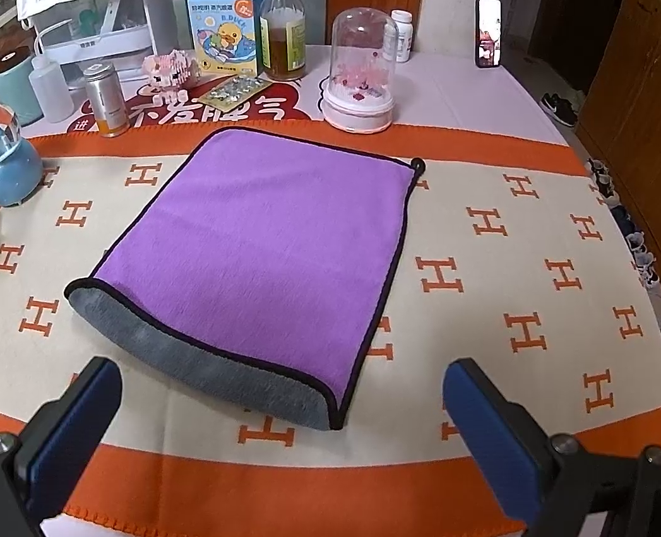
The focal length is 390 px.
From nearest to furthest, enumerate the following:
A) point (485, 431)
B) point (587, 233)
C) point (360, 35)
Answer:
point (485, 431) → point (360, 35) → point (587, 233)

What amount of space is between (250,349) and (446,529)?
240mm

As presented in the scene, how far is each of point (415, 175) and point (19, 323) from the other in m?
0.509

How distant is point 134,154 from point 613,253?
2.294 ft

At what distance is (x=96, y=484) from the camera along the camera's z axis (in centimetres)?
25.0

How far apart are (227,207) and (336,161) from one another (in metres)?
0.153

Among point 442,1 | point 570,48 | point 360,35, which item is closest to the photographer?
point 360,35

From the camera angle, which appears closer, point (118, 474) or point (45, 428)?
point (45, 428)

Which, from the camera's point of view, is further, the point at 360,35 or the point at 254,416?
the point at 360,35

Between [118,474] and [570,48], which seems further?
[570,48]

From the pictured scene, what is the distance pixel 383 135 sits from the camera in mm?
531

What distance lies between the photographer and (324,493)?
10.88 inches

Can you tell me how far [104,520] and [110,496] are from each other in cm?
2.4

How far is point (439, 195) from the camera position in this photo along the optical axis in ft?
1.546

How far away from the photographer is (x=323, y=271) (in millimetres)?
391

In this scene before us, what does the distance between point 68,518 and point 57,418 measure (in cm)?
28.3

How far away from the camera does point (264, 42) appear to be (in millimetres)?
551

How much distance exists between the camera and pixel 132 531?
0.767 ft

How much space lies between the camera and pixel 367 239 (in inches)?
16.44

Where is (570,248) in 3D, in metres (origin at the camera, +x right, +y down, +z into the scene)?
(0.321, -0.022, 0.443)

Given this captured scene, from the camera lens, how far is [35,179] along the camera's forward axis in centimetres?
41.6

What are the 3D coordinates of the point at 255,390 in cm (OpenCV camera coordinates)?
(-6.0, 10.1, 30.3)

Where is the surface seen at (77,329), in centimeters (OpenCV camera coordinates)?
(-25.5, 6.6, 33.0)
